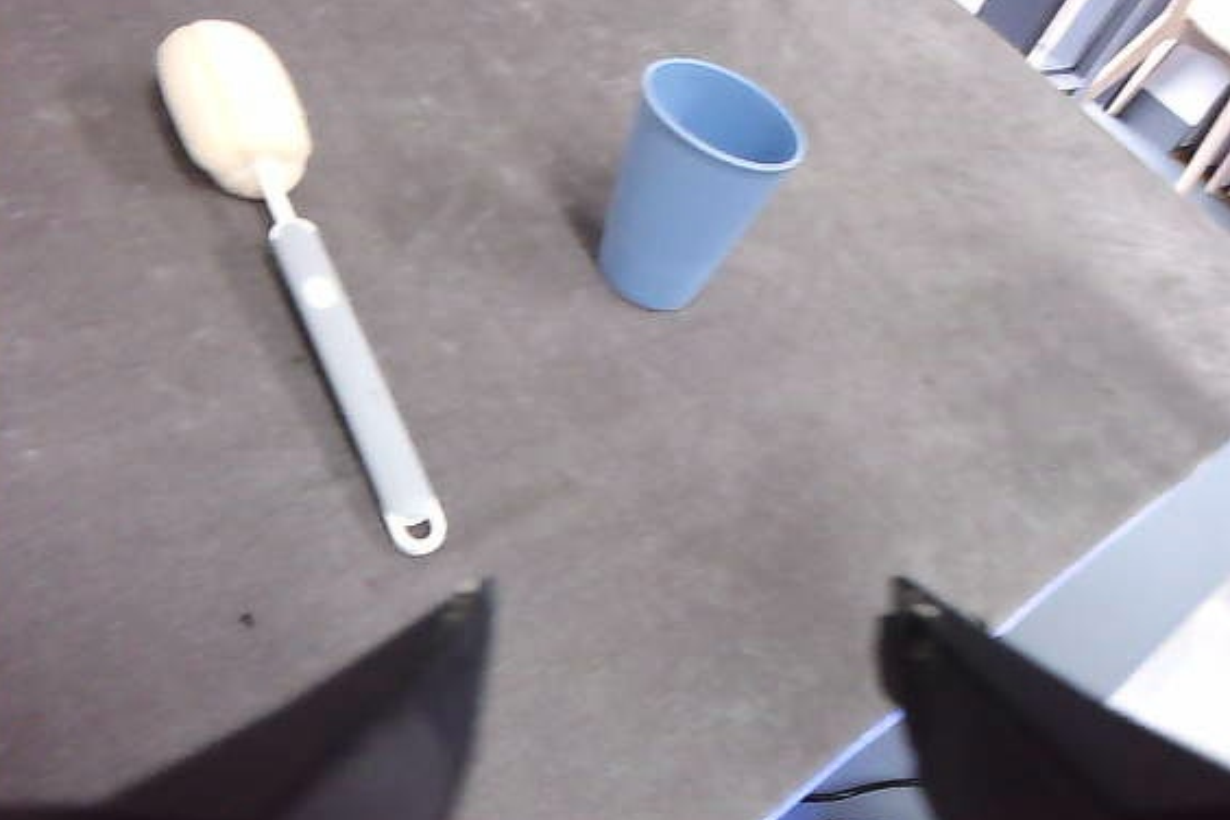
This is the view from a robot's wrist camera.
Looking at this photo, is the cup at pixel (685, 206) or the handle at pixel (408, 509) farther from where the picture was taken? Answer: the cup
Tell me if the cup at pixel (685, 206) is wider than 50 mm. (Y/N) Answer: Y
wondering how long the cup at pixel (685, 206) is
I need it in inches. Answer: around 4.9 in
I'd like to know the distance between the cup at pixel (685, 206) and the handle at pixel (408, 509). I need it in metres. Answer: around 0.197 m
